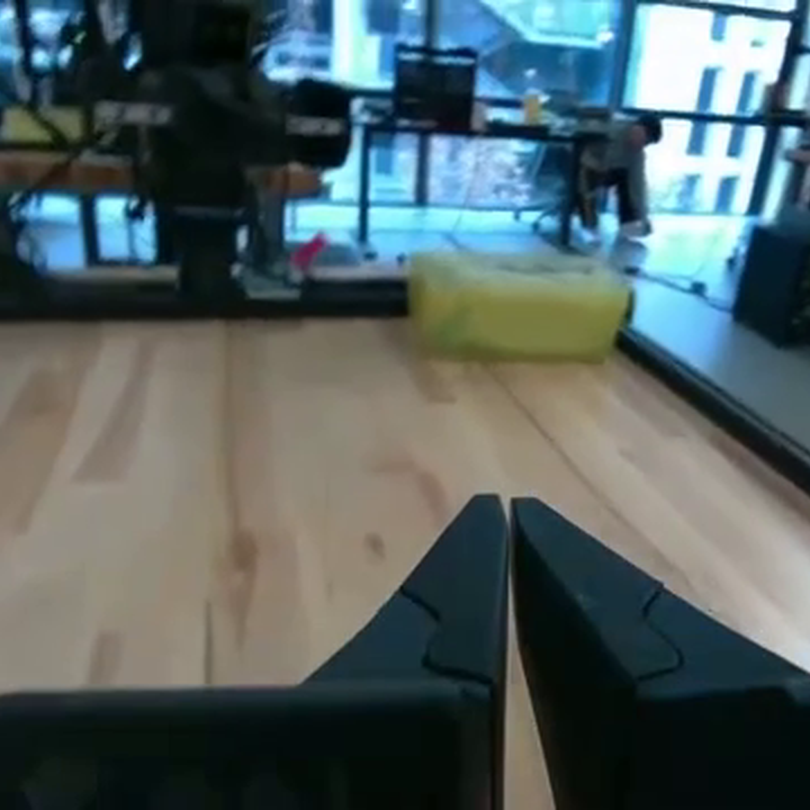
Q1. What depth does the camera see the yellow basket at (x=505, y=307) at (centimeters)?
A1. Estimated at 61.5 centimeters.

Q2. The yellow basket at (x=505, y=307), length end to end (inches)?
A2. It's about 7.5 inches long.

